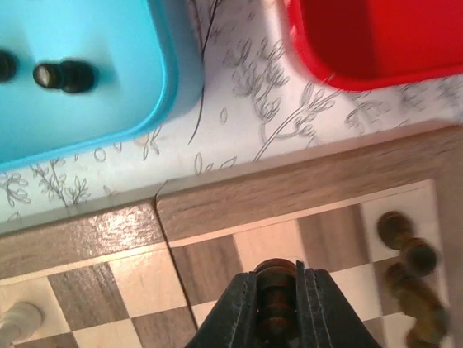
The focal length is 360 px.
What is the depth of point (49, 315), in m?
0.17
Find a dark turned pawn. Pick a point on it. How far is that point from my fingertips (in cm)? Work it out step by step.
Where the fingertips would meet: at (282, 291), depth ~ 9.5 cm
Dark turned pawn: at (66, 75), depth ~ 14.7 cm
Forward = object depth - fingertip depth = 14.7 - 9.5 = 5.2 cm
Right of the fingertips ~ -8.9 cm
Down from the fingertips ~ -7.1 cm
Distance = sqrt(forward**2 + right**2 + down**2) = sqrt(5.2**2 + (-8.9)**2 + (-7.1)**2) = 12.5 cm
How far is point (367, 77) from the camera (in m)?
0.17
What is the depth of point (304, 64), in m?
0.12
